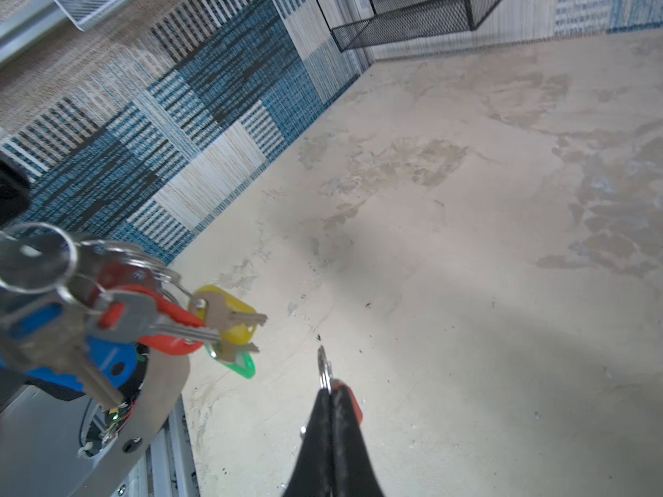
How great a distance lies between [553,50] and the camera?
1.309 ft

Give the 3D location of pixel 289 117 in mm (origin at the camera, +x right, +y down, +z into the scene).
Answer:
(-109, -313, 713)

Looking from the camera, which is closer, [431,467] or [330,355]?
[431,467]

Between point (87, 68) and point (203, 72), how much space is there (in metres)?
0.19

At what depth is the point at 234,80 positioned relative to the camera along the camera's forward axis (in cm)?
61.6

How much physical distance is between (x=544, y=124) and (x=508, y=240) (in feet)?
0.54

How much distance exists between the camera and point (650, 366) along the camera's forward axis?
180mm

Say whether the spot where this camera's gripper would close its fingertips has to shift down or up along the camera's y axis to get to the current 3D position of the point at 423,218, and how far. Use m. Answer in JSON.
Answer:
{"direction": "up", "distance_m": 0.084}

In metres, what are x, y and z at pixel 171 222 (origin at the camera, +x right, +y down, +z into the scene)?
(-0.373, -0.058, 0.653)

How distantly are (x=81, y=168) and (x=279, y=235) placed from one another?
415 mm

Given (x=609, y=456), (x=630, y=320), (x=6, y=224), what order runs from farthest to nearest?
1. (x=630, y=320)
2. (x=609, y=456)
3. (x=6, y=224)

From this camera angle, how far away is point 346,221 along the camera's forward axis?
15.98 inches

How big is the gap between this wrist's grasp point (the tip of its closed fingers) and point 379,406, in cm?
17.4

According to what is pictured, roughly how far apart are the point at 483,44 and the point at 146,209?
744 millimetres

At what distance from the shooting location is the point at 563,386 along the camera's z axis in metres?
0.20

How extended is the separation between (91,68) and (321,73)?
0.47 m

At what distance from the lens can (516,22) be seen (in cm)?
45.7

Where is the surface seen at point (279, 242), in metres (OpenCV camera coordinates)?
(-0.086, -0.009, 0.456)

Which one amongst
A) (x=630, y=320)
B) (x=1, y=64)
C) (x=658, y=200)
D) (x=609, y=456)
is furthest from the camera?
(x=1, y=64)

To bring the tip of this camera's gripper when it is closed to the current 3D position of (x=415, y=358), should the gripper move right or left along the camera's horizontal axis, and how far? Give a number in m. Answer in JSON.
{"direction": "right", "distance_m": 0.076}

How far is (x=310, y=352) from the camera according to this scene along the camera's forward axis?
30.9 cm

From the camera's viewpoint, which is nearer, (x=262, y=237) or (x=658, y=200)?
(x=658, y=200)

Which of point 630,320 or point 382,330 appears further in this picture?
point 382,330

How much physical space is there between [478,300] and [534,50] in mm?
405

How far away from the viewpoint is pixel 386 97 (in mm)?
570

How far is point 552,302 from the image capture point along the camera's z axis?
0.23 m

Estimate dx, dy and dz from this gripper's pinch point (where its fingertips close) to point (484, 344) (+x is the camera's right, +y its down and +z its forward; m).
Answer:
(0.127, 0.025, 0.138)
